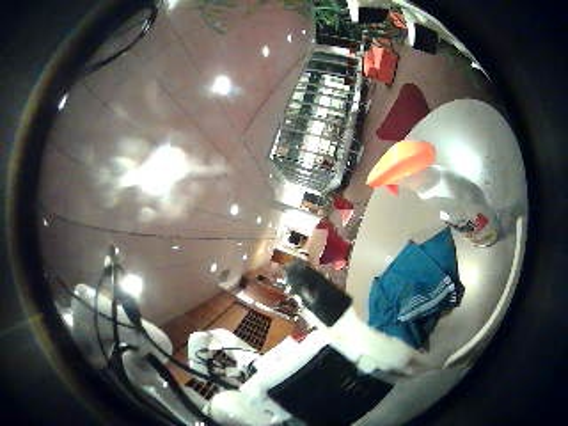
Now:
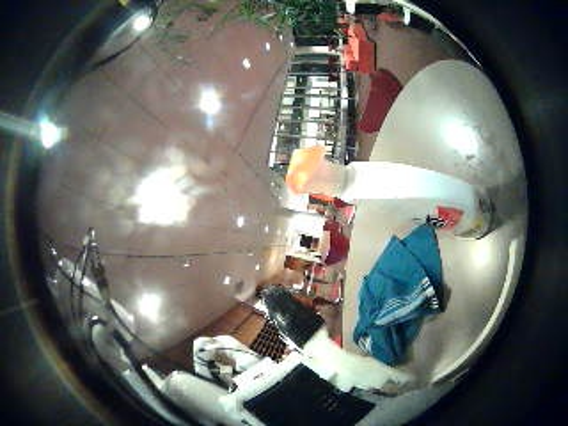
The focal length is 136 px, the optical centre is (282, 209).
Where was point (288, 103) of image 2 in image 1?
[298, 98]
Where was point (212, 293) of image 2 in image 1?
[197, 279]
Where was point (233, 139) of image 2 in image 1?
[240, 125]
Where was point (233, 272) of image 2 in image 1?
[220, 260]
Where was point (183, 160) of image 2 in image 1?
[189, 140]
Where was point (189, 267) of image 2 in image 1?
[177, 250]
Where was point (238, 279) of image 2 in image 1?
[225, 267]
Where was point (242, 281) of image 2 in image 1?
[228, 269]
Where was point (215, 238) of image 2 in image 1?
[208, 223]
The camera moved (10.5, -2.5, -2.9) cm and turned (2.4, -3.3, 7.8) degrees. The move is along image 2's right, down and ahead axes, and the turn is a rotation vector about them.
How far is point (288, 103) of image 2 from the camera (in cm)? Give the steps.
In image 1: (298, 98)
Lens distortion: too large to triangulate
Depth by eye ≈ 502.3 cm
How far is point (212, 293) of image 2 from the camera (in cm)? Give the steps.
In image 1: (197, 279)
Lens distortion: too large to triangulate
Depth by eye ≈ 293.0 cm
